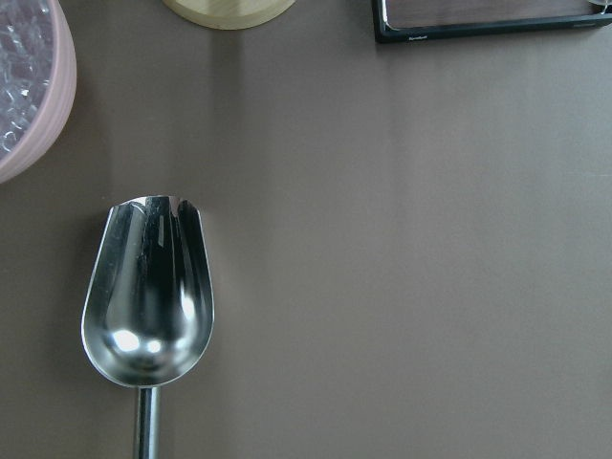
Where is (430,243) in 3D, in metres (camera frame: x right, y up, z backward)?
(0.107, -0.013, -0.382)

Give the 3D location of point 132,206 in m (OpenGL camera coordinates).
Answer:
(-0.140, 0.018, -0.354)

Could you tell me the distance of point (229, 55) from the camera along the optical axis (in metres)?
0.373

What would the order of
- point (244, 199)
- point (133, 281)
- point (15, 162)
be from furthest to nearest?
point (244, 199) → point (133, 281) → point (15, 162)

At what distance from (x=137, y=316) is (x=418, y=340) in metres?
0.233

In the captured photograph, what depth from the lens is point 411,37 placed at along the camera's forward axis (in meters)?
0.372

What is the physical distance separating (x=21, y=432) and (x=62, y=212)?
0.185m

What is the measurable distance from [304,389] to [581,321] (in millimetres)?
251

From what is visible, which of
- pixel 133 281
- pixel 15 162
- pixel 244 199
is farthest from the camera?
pixel 244 199

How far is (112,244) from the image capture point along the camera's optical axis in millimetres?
346

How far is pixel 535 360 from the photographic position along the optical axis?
1.269ft

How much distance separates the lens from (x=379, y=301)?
38.0cm

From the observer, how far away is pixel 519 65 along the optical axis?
0.386 m

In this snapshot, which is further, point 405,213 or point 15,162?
point 405,213

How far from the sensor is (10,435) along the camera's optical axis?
36.2cm

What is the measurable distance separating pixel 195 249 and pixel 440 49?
0.268 m

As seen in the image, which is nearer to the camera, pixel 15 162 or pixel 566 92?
pixel 15 162

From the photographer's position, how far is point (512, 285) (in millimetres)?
386

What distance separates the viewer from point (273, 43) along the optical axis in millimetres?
375

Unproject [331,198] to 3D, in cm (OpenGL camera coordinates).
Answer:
(2.1, 2.5, -37.7)

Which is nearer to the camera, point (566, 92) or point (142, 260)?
point (142, 260)

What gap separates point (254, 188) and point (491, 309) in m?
0.229

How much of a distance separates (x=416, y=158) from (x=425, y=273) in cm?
9.9
